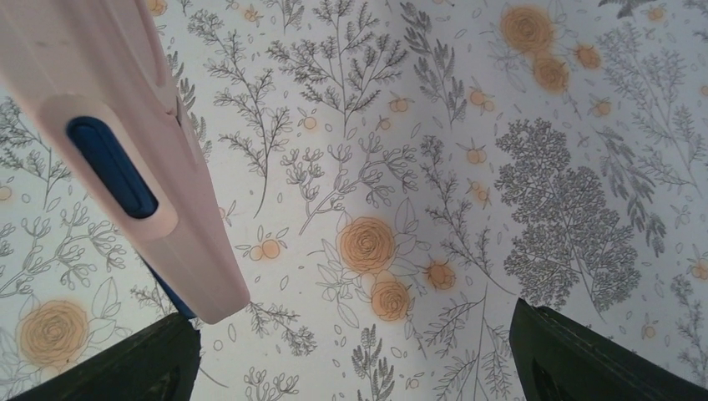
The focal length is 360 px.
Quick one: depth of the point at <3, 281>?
8.7 inches

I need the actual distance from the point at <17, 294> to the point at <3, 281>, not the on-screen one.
0.5 inches

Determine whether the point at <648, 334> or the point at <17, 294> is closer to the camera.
The point at <17, 294>

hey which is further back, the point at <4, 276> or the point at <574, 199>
The point at <574, 199>

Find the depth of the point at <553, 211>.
10.6 inches

